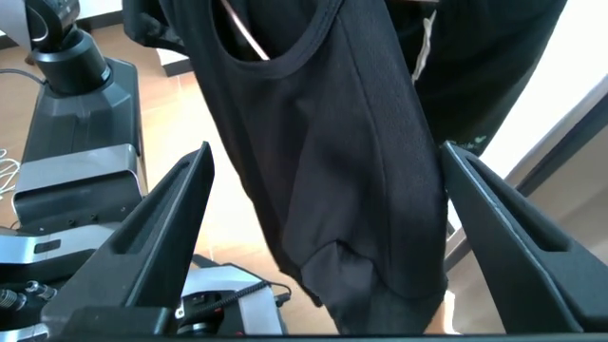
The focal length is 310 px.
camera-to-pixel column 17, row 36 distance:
40 cm.
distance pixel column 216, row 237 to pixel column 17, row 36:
94 cm.
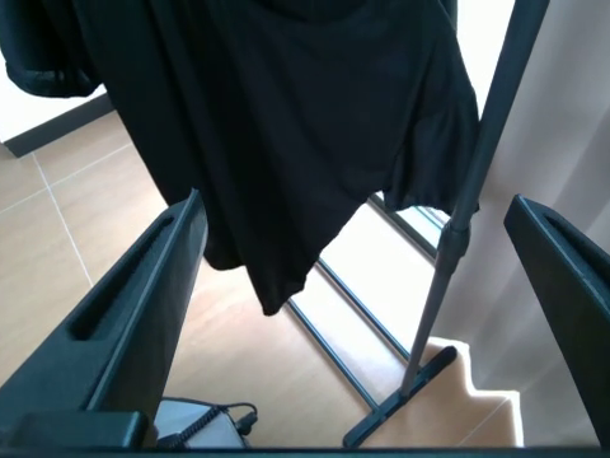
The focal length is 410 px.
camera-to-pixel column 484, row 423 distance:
103 cm.
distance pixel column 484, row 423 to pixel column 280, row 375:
55 cm.
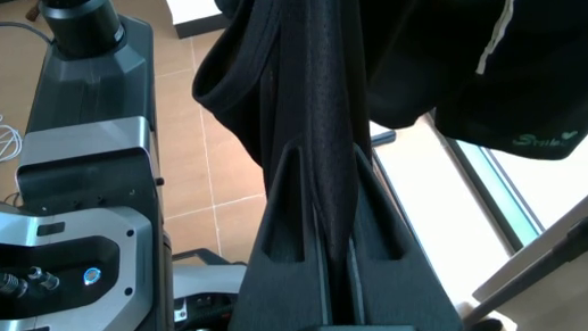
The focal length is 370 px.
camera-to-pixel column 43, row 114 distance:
45 cm.
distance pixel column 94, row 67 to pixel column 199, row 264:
66 cm.
